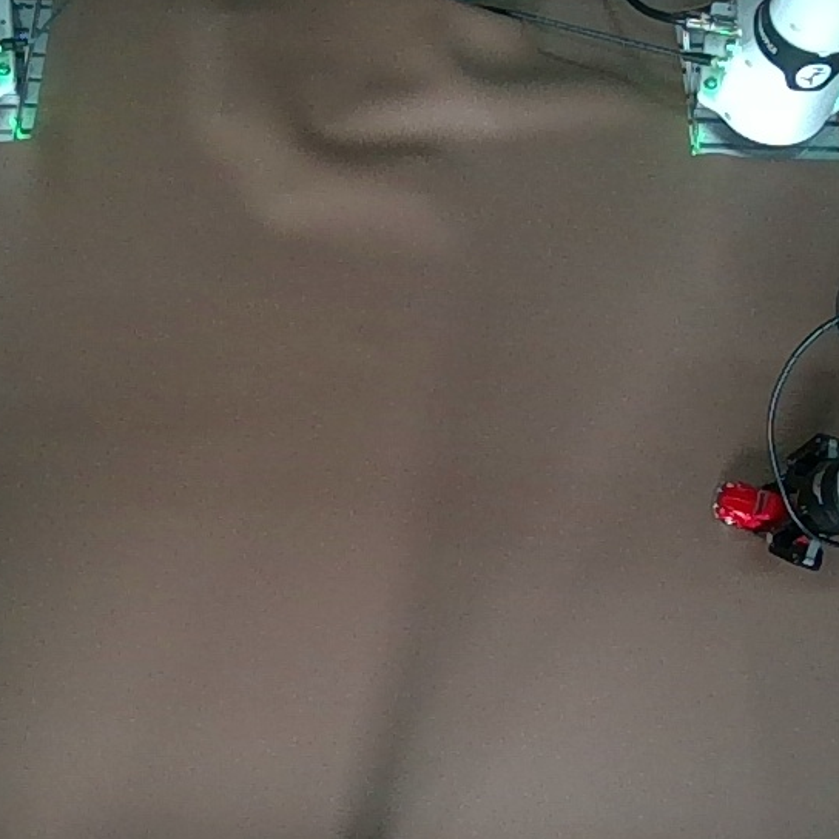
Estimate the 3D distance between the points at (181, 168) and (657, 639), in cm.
78.6
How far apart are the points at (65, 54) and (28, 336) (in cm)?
40.1
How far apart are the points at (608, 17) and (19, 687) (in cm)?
108.7
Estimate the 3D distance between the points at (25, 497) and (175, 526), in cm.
16.9
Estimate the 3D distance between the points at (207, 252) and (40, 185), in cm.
22.4
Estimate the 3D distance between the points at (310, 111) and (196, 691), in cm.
71.7
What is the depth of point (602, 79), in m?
1.263
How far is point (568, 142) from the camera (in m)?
1.242
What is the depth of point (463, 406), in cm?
113.5
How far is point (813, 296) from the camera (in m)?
1.177
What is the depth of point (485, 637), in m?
1.053
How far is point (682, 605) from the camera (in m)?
1.062
